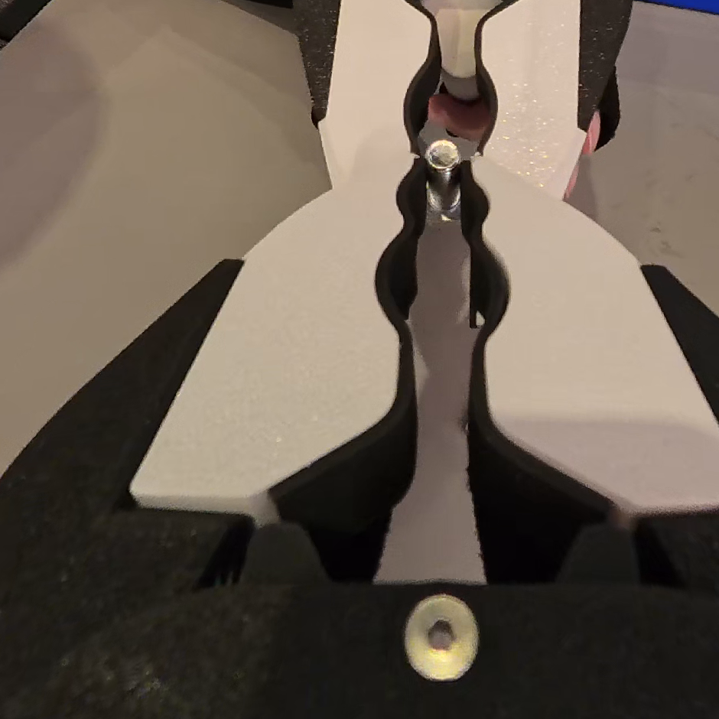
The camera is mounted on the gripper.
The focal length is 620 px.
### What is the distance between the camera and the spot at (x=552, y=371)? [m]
About 0.077 m

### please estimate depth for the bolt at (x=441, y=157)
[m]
About 0.124 m

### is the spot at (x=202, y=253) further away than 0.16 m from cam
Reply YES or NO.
YES

